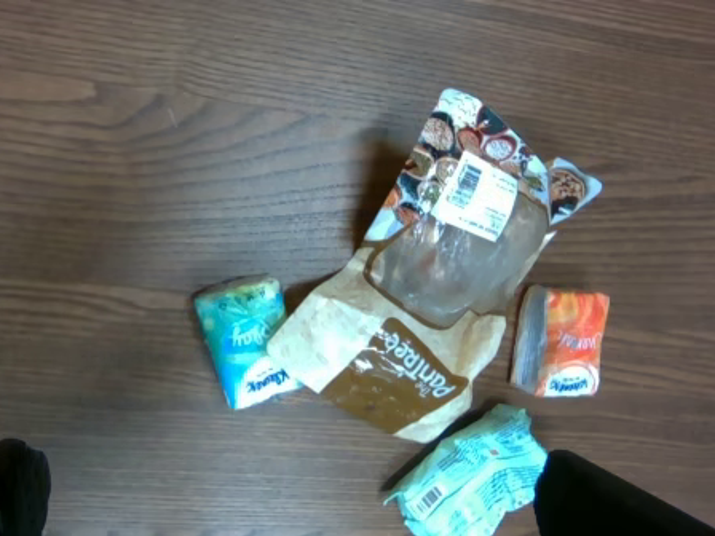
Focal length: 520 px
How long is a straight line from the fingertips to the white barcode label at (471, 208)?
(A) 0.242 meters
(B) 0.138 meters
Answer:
(A)
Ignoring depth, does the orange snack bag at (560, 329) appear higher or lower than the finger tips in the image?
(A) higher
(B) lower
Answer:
(A)
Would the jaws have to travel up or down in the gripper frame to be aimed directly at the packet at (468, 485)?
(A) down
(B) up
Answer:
(A)
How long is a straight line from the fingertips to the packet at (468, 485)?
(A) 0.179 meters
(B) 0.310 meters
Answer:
(B)
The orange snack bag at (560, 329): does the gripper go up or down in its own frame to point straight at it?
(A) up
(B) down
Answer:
(B)
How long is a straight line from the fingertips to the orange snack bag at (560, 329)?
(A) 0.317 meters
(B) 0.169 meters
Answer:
(A)
